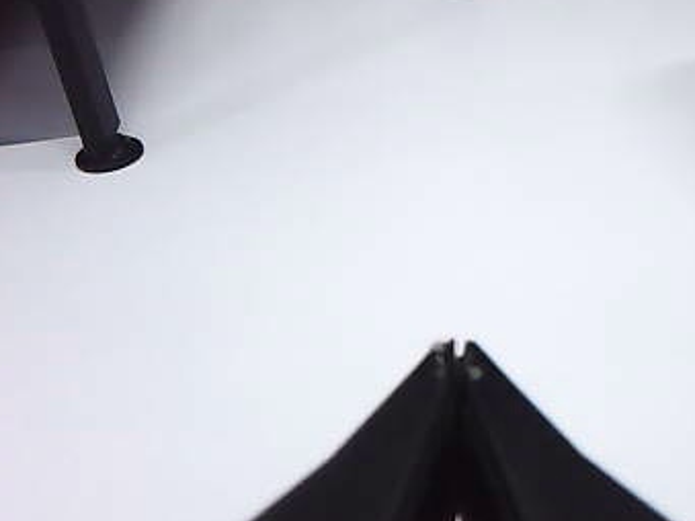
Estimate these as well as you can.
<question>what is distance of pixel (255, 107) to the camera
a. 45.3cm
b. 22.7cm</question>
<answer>a</answer>
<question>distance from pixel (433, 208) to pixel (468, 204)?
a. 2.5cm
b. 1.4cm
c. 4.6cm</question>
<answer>b</answer>
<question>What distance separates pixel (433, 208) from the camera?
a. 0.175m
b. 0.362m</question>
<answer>b</answer>
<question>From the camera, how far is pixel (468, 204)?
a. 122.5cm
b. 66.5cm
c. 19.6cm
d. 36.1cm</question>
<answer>d</answer>
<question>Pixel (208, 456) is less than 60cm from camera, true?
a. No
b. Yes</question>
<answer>b</answer>
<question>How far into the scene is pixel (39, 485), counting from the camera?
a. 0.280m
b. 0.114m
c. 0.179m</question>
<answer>a</answer>
